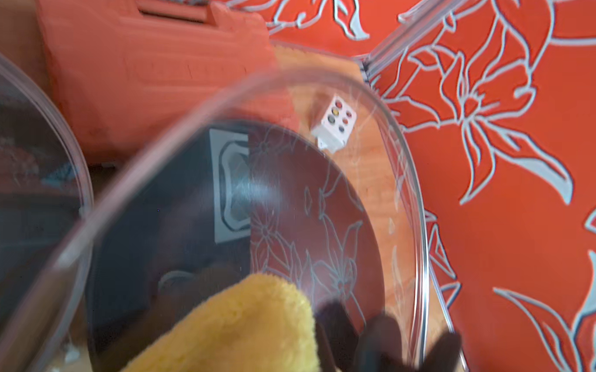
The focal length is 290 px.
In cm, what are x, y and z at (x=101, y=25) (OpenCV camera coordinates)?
(-20.2, -15.6, 29.7)

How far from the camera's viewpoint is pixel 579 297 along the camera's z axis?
473mm

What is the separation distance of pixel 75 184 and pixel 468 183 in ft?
2.054

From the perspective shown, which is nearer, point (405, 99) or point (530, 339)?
point (530, 339)

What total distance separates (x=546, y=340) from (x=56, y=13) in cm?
81.3

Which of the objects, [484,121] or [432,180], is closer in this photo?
[484,121]

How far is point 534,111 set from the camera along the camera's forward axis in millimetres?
486

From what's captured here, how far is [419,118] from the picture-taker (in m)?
0.653

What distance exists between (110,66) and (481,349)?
30.23 inches

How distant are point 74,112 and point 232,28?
228mm

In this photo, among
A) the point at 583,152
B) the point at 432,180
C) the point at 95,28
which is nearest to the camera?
the point at 95,28

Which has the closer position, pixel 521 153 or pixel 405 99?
pixel 521 153

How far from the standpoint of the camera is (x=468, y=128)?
57.3cm

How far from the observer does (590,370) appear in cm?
47.4

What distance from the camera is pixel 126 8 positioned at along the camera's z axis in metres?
0.318

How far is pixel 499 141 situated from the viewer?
53.3cm

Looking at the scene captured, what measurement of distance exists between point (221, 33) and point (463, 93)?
47.2 cm

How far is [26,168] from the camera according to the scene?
0.226 meters

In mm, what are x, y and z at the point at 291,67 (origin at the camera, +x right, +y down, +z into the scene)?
(-12, -209, 539)

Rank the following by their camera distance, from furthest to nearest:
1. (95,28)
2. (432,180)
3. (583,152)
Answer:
1. (432,180)
2. (583,152)
3. (95,28)

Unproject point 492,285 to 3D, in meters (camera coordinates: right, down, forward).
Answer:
(0.379, 0.179, 0.574)

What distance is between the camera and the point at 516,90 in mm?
503
